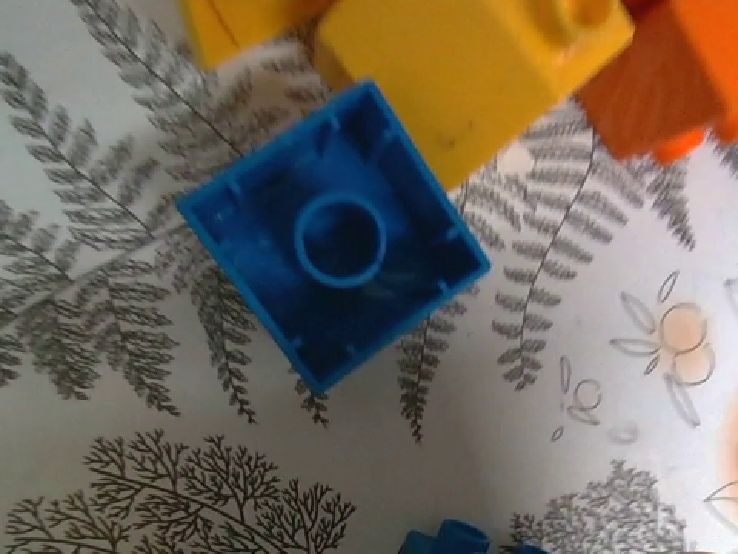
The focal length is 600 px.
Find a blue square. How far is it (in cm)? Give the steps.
Position in the image: (332, 225)
Opposite edges: (273, 140), (399, 335)
Size in the image = √((399 - 273)² + (335 - 140)²) = 232 px
True size ≈ 3.1 cm
Depth = focal length · true size / size in the image = 600 · 3.1 / 232 = 8.0 cm
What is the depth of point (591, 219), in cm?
11.6
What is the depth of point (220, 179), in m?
0.078
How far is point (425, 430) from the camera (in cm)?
11.2
